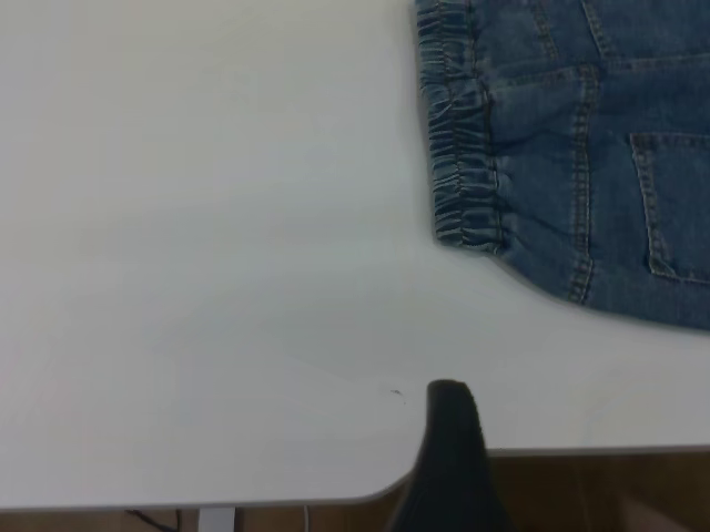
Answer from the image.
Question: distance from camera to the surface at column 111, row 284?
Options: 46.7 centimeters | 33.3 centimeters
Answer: 46.7 centimeters

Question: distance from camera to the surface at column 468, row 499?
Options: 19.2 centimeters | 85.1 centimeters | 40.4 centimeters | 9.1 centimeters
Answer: 9.1 centimeters

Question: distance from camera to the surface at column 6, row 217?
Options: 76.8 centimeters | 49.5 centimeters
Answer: 49.5 centimeters

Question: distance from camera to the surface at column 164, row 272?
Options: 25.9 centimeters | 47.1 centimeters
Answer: 47.1 centimeters

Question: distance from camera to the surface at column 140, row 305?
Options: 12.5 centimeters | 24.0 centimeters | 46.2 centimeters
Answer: 46.2 centimeters

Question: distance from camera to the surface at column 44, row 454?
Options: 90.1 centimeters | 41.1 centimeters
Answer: 41.1 centimeters

